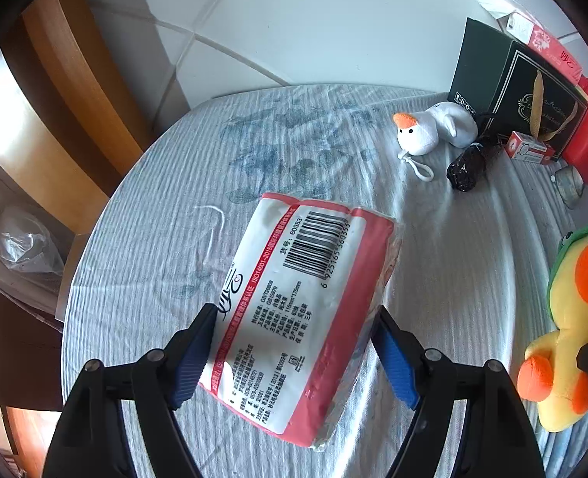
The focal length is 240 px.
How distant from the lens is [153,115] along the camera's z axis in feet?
1.250

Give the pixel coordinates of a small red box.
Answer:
(529,147)

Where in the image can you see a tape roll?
(569, 184)

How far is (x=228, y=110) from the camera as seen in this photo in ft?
1.073

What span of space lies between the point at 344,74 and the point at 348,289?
1.296 feet

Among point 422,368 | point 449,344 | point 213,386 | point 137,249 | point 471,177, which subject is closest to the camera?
point 422,368

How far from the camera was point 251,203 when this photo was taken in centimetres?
23.4

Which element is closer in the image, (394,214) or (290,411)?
(290,411)

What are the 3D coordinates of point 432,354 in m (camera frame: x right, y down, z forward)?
(0.053, 0.043, 0.072)

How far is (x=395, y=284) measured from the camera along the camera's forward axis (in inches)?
7.15

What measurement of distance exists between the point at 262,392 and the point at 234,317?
3.6 centimetres

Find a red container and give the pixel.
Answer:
(587,138)

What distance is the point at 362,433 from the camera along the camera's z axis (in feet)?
0.422

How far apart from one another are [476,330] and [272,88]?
1.434 feet

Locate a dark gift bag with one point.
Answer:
(525, 91)

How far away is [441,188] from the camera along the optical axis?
0.726ft

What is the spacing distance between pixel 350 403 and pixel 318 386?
0.310 ft

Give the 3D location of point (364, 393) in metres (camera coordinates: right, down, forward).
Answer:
(0.053, 0.115, 0.144)

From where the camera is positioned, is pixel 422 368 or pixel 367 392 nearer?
pixel 422 368

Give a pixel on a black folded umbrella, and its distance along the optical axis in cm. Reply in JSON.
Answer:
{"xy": [472, 165], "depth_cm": 19.8}

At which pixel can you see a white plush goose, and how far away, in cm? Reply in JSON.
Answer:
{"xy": [432, 128], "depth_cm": 21.1}

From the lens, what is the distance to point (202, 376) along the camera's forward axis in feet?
0.307

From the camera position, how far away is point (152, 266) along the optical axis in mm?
213
